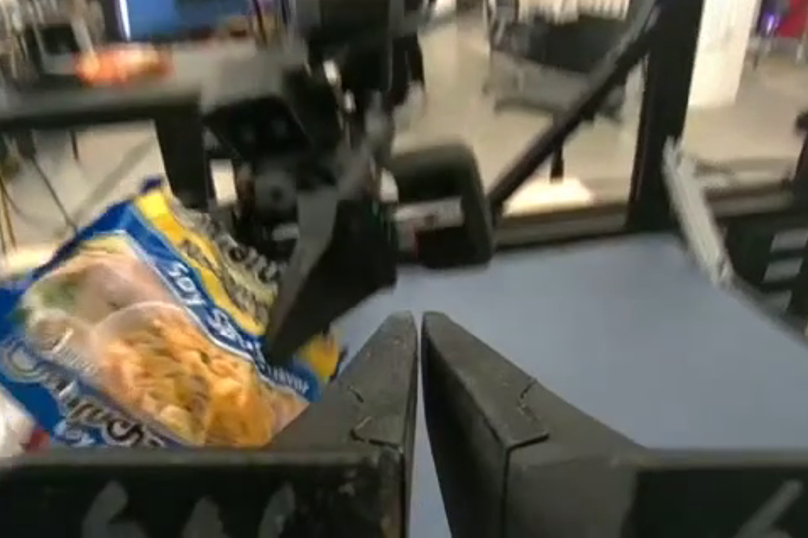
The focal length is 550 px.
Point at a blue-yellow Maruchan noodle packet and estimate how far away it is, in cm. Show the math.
Position in the image: (117, 340)
Opposite edges: (52, 437), (255, 253)
Span in the image = sqrt((255 - 52)**2 + (437 - 253)**2) = 274 px
True span ~ 9.8 cm
Distance from the camera = focal length * true span / span in the image = 550 * 9.8 / 274 = 19.7 cm
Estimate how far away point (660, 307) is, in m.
0.491
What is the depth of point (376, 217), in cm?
25.2
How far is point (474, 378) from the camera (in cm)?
7.5
